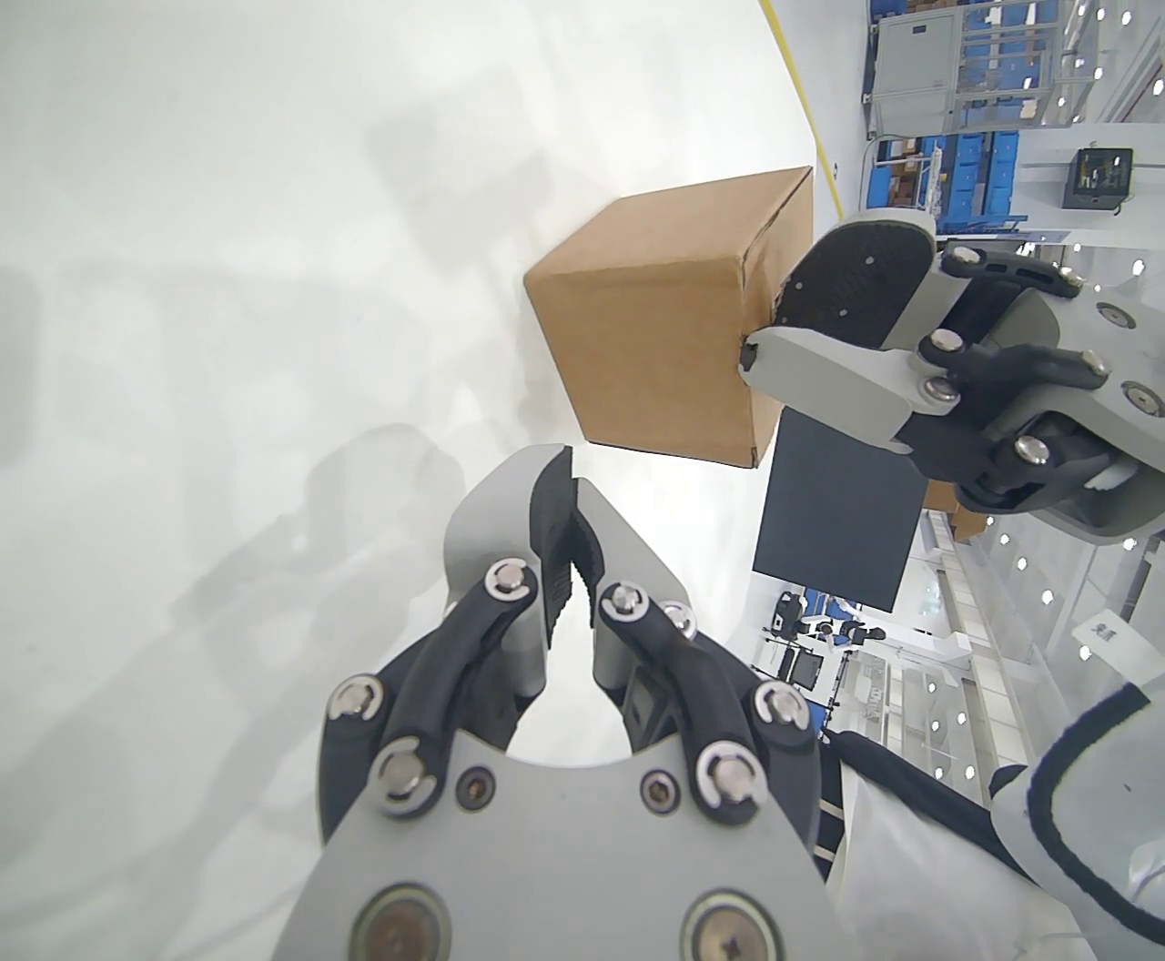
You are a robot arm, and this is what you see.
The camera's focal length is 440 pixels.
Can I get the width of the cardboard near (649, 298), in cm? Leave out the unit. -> 8.6
